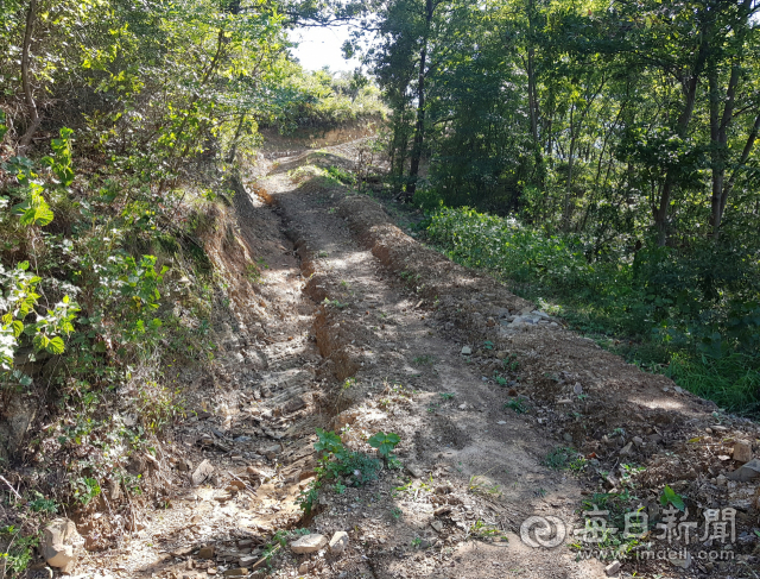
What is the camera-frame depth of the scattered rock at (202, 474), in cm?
409.0
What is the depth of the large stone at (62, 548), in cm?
286.3
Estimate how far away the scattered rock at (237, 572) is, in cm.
300.0
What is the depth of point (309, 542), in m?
2.977
